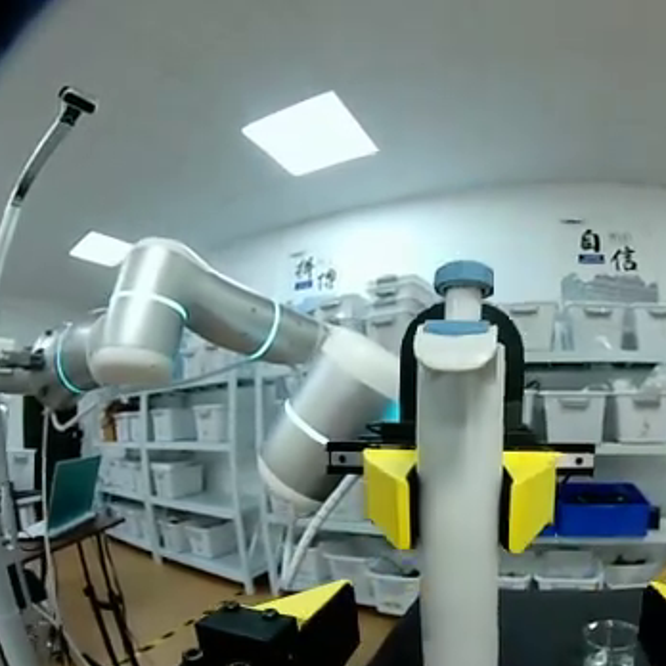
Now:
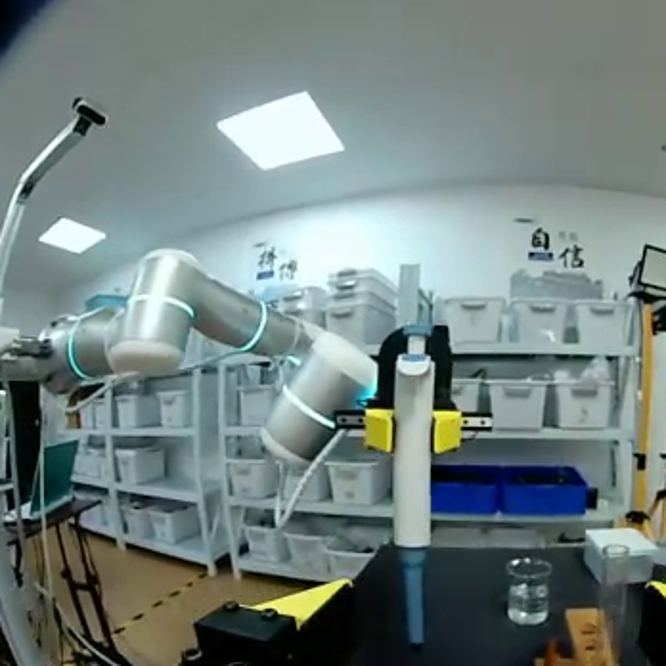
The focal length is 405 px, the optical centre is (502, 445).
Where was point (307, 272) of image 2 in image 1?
[345, 281]
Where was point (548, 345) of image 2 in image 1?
[604, 352]
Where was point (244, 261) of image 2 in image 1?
[280, 271]
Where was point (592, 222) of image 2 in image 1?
[642, 222]
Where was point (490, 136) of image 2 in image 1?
[531, 133]
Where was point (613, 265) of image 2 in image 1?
out of view
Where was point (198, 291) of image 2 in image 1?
[193, 288]
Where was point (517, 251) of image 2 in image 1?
[567, 254]
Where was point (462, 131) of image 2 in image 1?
[501, 128]
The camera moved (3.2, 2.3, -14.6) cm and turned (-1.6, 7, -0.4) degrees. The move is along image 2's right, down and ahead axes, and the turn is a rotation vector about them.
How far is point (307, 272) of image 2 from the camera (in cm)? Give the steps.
Match in image 1: (345, 281)
Lens distortion: too large to triangulate
Depth ~ 241.8 cm
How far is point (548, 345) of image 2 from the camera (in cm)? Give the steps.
Match in image 1: (604, 352)
Lens distortion: small
Without the rotation = (604, 352) rotated by (1.6, -7, 0.4) degrees = (554, 343)
Disparity in x = 554 - 548 = 6 px, too small to triangulate
Depth ~ 193.4 cm
